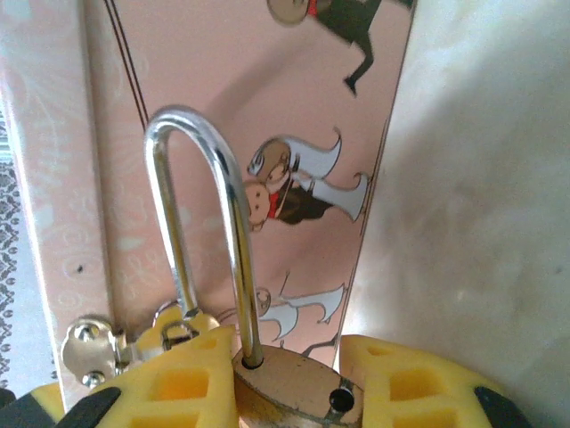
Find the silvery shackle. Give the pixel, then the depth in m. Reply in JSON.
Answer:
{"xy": [232, 207], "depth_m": 0.070}

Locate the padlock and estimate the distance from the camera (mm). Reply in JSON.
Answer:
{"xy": [278, 394], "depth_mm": 73}

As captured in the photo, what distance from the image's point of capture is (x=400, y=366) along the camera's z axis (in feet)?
0.236

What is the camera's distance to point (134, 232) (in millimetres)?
80

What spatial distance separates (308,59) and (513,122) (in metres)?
0.044

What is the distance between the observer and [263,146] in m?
0.084

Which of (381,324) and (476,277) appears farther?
(381,324)

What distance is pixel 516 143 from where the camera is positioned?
6.3 cm

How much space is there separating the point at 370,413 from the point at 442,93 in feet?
0.218

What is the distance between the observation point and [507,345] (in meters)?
0.066

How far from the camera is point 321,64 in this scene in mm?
81

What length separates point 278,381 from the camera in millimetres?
76

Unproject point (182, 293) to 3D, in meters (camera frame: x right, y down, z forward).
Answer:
(-0.026, 0.019, 0.088)

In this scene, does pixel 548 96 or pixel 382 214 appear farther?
pixel 382 214

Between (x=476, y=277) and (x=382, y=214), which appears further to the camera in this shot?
(x=382, y=214)

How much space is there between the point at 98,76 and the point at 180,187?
0.089ft

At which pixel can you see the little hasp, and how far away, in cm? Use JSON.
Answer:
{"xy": [88, 343], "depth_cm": 8.4}

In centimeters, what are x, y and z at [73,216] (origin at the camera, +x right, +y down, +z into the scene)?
(-4.4, 0.0, 7.3)

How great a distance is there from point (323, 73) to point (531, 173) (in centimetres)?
4.8

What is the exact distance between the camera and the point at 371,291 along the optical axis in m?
0.105
